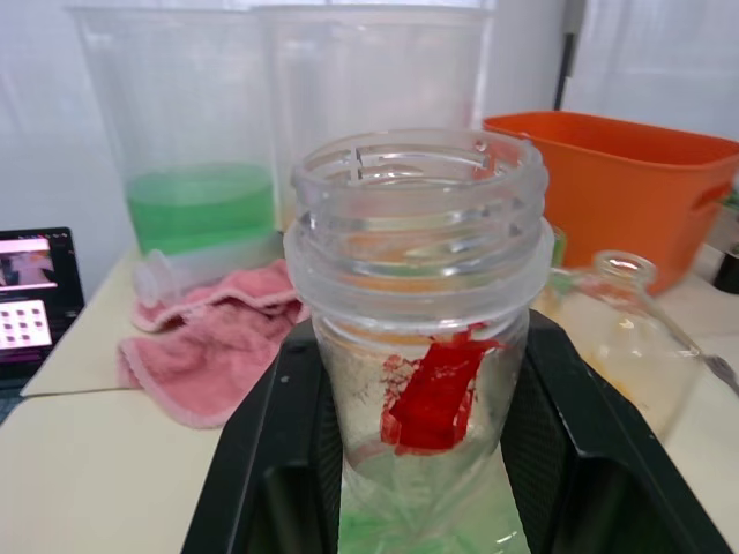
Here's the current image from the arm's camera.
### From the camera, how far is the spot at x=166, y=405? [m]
Around 0.328 m.

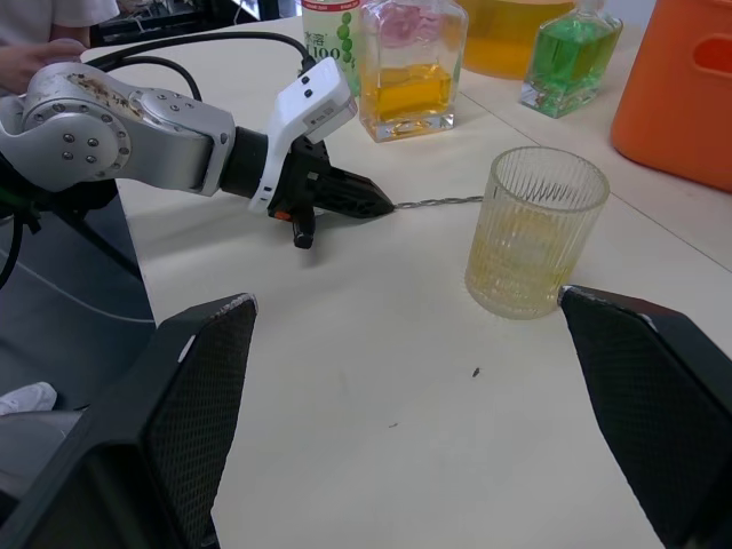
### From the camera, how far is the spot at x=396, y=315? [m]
Around 0.309 m.

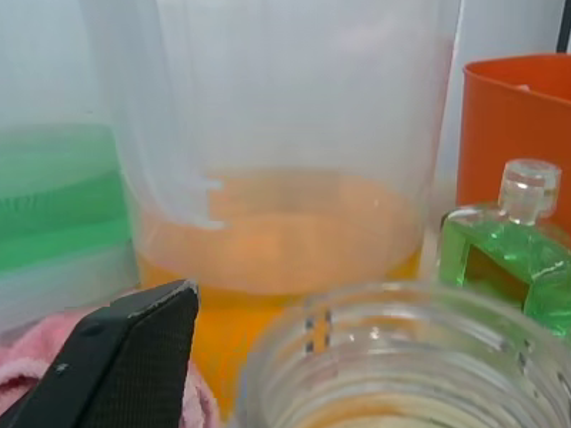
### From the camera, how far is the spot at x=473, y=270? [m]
Around 0.310 m.

